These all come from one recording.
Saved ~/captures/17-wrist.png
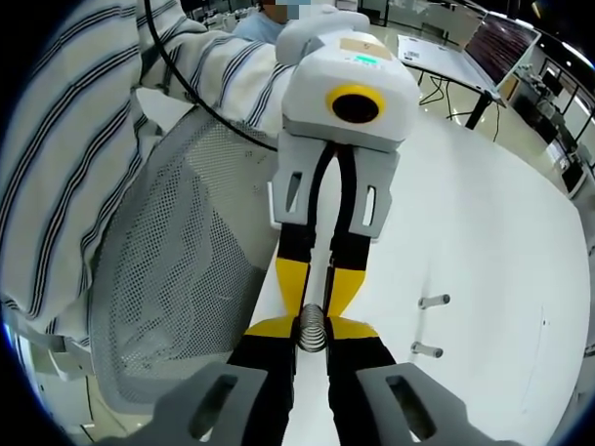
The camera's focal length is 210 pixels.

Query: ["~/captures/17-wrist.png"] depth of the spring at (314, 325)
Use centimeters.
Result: 10.8 centimetres.
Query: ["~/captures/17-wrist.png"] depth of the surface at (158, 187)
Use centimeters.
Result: 18.4 centimetres.
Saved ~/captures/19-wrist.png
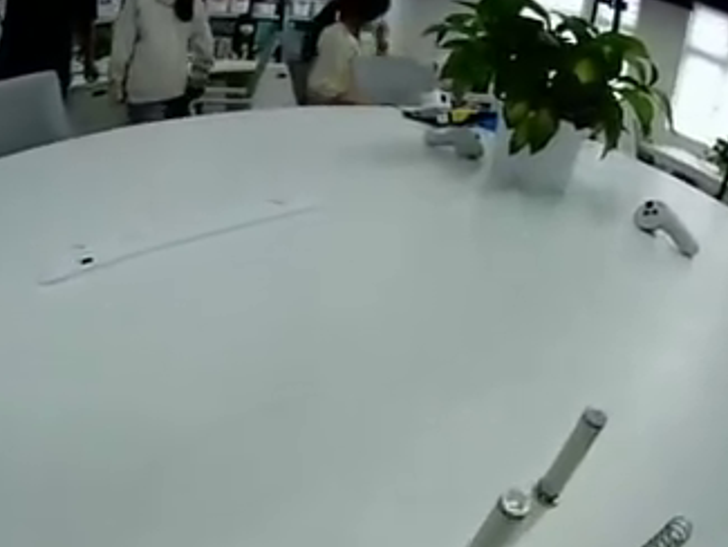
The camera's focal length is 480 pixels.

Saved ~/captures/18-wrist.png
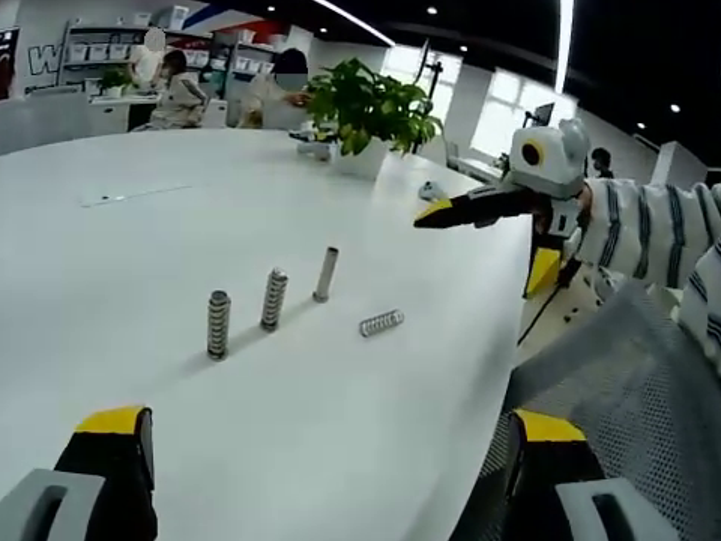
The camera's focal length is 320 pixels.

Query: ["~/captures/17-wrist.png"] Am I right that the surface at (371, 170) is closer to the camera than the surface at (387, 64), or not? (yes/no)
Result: No.
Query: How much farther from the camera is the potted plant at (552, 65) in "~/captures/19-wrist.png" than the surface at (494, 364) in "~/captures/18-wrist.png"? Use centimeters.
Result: 28.8 centimetres.
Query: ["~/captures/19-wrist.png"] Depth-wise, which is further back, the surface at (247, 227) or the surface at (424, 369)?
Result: The surface at (247, 227).
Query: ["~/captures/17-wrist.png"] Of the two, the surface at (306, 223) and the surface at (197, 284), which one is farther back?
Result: The surface at (197, 284).
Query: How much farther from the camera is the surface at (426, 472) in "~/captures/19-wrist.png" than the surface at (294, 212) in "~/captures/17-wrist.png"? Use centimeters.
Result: 8.8 centimetres.
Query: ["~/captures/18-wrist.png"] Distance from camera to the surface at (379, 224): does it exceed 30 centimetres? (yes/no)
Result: Yes.
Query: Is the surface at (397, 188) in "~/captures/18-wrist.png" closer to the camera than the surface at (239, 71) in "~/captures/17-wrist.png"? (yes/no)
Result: No.
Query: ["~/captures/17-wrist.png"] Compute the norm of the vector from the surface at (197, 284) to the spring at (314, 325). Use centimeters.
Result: 18.7 centimetres.
